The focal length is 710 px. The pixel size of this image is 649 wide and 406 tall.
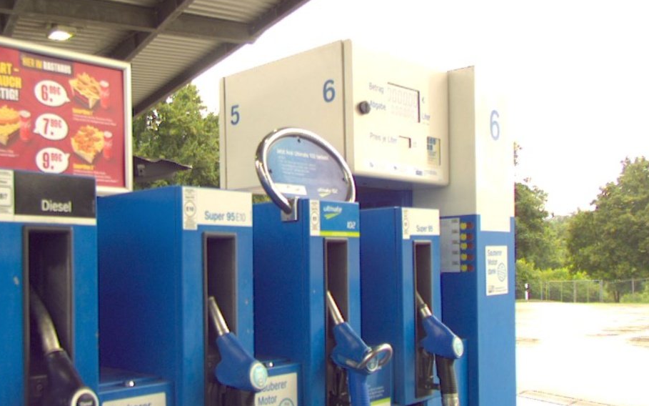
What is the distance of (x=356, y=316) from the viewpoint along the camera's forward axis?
25265mm

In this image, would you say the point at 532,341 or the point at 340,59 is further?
the point at 532,341

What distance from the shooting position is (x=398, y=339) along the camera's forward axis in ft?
53.6

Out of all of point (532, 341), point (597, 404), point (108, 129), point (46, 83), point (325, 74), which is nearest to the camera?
point (46, 83)

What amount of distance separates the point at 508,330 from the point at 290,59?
18928 millimetres

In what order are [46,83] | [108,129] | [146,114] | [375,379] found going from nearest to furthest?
[46,83], [146,114], [108,129], [375,379]

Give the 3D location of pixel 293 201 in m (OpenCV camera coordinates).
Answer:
(-0.08, 0.00, 1.76)

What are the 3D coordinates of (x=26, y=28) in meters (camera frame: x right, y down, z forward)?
(-0.63, -0.36, 1.46)

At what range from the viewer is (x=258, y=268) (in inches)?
69.5

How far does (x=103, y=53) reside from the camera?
138 cm

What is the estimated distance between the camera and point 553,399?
9.13m

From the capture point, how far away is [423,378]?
34.6 ft

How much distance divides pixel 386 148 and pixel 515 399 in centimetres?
777

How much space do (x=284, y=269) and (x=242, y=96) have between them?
2.42ft

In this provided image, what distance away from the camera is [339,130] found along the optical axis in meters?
1.95

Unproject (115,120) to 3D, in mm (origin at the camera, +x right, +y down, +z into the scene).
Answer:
(-458, -178, 1522)

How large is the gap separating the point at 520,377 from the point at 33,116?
32.7 feet

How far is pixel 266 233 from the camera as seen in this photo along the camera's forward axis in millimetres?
1737

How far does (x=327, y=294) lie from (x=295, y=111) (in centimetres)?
55

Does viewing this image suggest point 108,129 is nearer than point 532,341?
Yes

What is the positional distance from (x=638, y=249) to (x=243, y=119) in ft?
188

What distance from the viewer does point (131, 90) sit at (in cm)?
147

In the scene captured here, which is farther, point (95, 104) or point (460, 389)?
point (460, 389)
